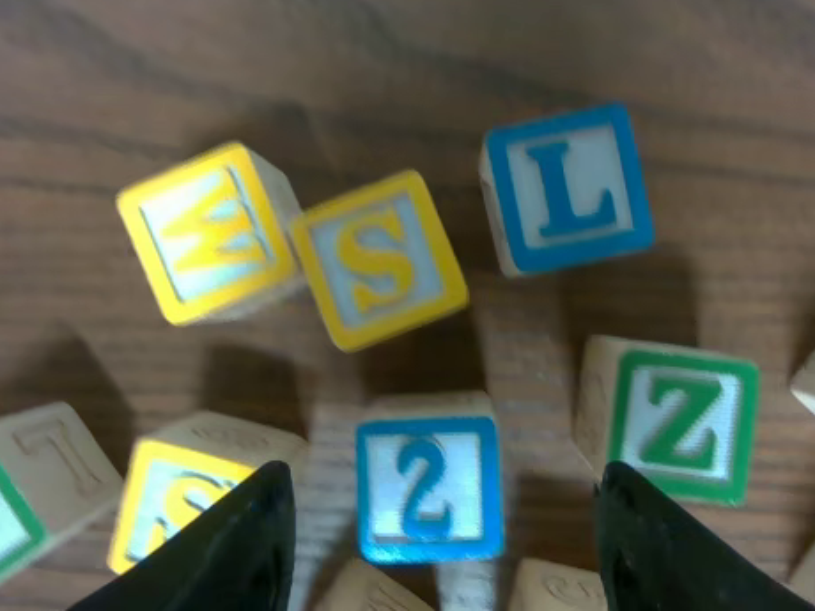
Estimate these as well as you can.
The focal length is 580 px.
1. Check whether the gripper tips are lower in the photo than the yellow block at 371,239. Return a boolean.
true
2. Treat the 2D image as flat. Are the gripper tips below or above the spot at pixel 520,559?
above
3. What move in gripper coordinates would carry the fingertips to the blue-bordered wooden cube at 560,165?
1.0 in to the right, then 1.7 in up, then 1.9 in forward
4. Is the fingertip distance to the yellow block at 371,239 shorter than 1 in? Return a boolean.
false
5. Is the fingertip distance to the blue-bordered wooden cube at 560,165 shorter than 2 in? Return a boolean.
false
